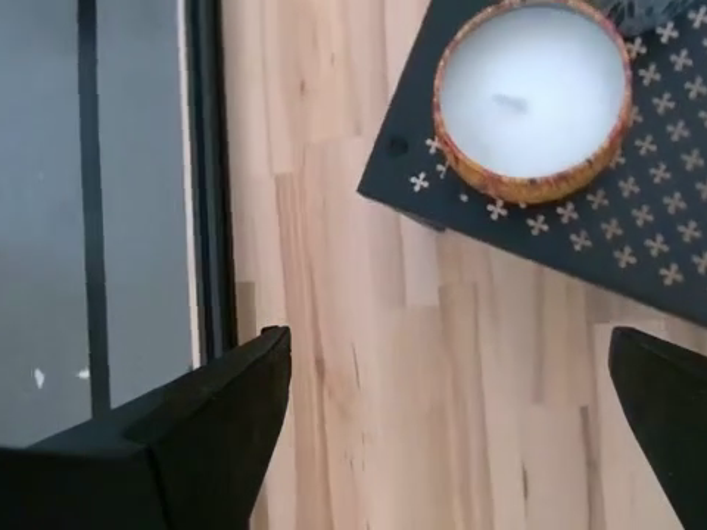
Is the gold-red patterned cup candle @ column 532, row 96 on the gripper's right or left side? Right.
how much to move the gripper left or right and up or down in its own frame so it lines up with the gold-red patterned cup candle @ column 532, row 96 Right 1in; up 2in.
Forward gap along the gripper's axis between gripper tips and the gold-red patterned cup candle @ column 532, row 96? 2in.
